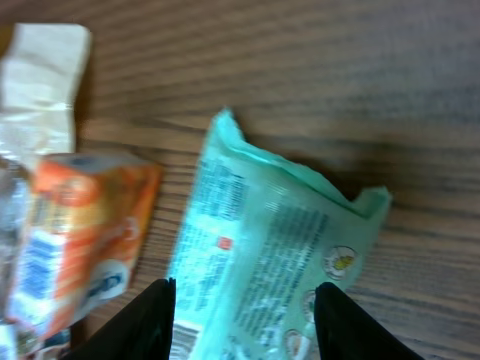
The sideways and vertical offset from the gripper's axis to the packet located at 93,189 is 5.7 cm to the left and 1.7 cm up.
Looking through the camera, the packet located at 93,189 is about 12.1 cm away.
